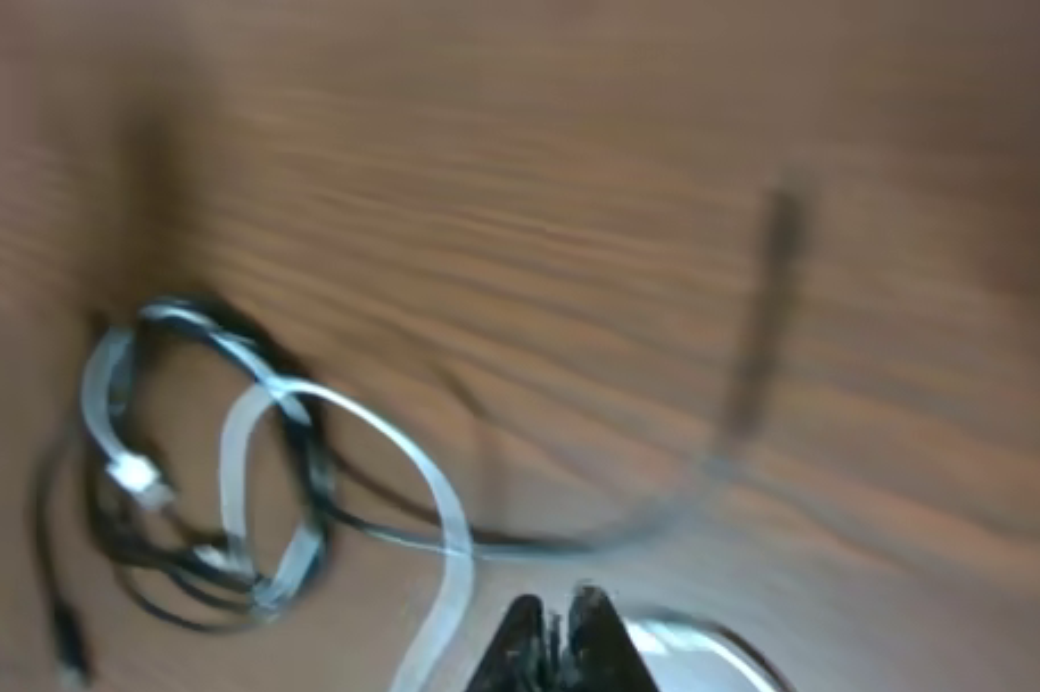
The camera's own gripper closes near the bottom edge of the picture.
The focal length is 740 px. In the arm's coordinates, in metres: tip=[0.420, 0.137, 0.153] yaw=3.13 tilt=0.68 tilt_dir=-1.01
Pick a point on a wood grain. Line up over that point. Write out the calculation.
Wood grain: pixel (463, 174)
Spot straight below the gripper: (739, 568)
Offset right in the picture ≈ -0.102 m
Offset up in the picture ≈ 0.149 m
Picture right, in the arm's axes = (cos(yaw), sin(yaw)) = (cos(3.13), sin(3.13)) = (-1.000, 0.012)
Picture up, in the arm's axes = (-sin(yaw), cos(yaw)) = (-0.012, -1.000)
Move = offset right × picture right + offset up × picture up = -0.102 × (-1.000, 0.012) + 0.149 × (-0.012, -1.000) = (0.100, -0.150) m
Target = tip + move = (0.420, 0.137) + (0.100, -0.150) = (0.520, -0.013) m
Length of the move = √(0.100² + (-0.150)²) = 0.180 m
Already lined up (within 0.02 m)? 0.180 ≥ 0.02, so no
